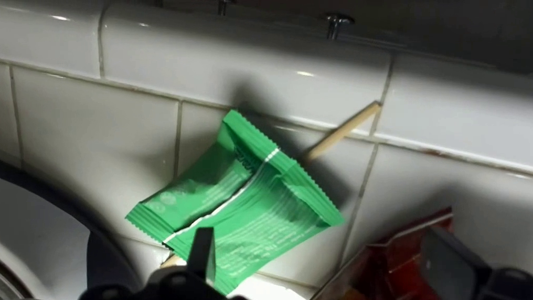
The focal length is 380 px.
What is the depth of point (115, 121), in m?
0.23
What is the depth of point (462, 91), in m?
0.18
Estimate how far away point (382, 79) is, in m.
0.19
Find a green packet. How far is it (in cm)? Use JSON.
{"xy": [247, 193], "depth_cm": 20.7}
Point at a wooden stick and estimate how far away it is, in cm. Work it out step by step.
Position in the image: (371, 109)
Edge pixels: (303, 161), (379, 103)
Size in the image = √((379 − 303)² + (161 − 103)²) = 96 px
Actual size ≈ 4.8 cm
Distance from the camera = focal length × actual size ÷ size in the image = 380 × 4.8 ÷ 96 = 19.0 cm
